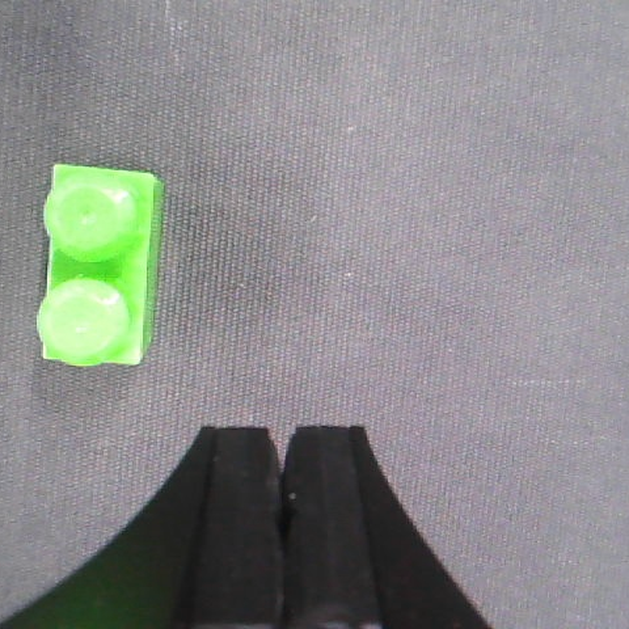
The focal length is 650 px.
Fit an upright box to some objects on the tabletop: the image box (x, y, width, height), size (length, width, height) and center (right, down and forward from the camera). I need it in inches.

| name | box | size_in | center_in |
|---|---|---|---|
| green toy brick | [38, 165, 126, 201] | [2.4, 1.3, 1.8] | [-2.7, -0.7, 8.3] |

